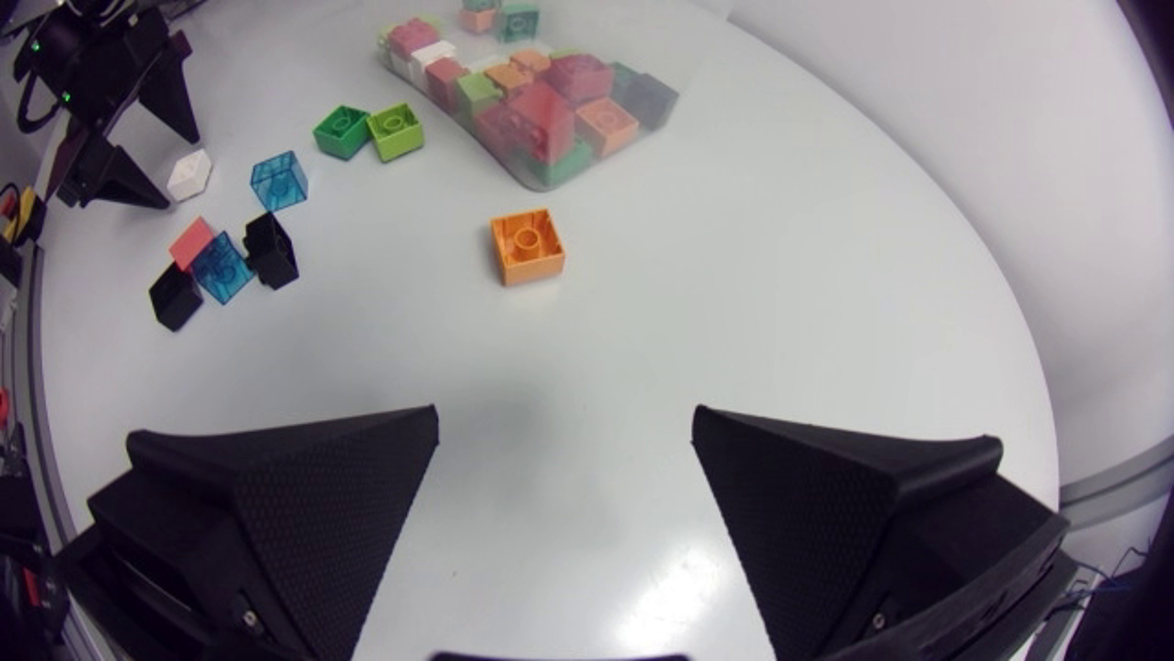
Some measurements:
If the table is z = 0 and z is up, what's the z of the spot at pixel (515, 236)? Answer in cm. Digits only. 1.7
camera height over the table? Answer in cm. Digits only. 19.9
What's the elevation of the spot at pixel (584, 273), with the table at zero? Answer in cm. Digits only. 0.0
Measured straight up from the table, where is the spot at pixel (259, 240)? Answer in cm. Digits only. 3.2
